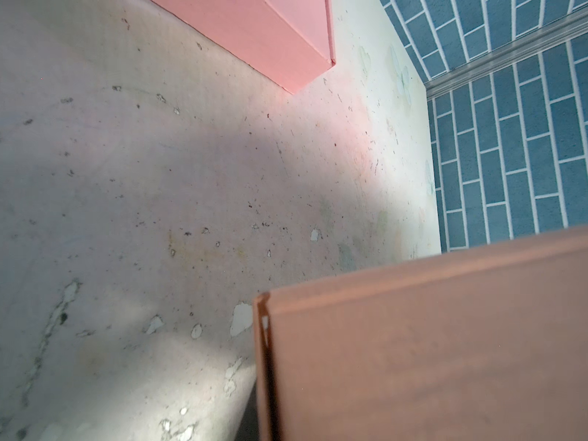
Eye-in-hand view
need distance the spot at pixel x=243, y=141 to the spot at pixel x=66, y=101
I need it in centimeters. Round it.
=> 10 centimeters.
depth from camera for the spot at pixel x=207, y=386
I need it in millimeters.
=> 129 millimeters.
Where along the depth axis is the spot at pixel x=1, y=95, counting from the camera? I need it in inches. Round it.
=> 3 inches.
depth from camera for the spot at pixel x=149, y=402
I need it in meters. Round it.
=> 0.11 meters.
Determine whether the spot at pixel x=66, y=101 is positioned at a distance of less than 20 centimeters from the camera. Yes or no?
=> Yes.
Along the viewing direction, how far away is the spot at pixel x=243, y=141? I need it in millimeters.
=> 176 millimeters.
